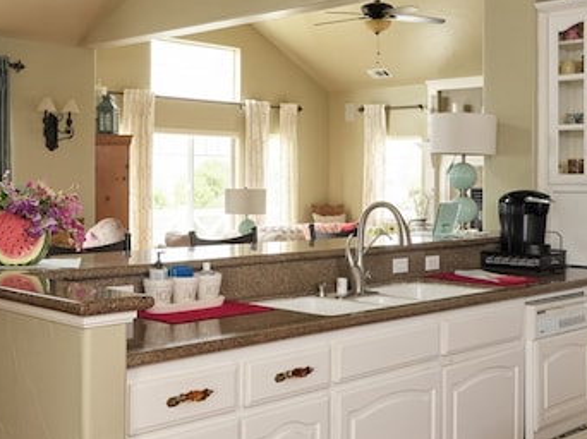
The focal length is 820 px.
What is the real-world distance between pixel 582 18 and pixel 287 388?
104 inches

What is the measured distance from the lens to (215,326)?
239 centimetres

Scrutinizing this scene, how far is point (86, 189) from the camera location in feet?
24.8

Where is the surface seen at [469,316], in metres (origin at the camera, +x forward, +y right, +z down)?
(3.04, 0.65, 0.36)

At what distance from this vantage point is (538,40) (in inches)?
163

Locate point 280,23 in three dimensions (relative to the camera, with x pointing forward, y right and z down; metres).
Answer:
(10.35, -0.16, -2.51)

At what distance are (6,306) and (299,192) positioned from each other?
9.06m

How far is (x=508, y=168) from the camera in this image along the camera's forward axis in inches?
169

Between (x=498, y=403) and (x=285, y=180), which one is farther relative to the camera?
(x=285, y=180)

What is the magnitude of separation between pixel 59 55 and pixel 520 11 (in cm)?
454

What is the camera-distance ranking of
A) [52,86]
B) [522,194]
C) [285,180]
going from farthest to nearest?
[285,180] > [52,86] > [522,194]

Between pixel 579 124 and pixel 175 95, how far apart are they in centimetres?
641

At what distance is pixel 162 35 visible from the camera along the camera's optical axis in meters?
6.53

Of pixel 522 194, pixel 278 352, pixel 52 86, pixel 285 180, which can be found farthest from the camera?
pixel 285 180

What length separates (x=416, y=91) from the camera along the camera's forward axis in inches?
419

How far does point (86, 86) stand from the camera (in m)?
7.48

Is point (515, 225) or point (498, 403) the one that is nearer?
point (498, 403)

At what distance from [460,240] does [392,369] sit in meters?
1.41

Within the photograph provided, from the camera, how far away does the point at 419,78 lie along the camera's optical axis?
10.5 metres

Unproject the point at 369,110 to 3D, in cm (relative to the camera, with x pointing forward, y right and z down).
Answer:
(1092, 103, -147)

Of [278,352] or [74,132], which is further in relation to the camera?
[74,132]

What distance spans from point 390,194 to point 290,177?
138 centimetres

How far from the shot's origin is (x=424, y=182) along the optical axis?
10.6 meters
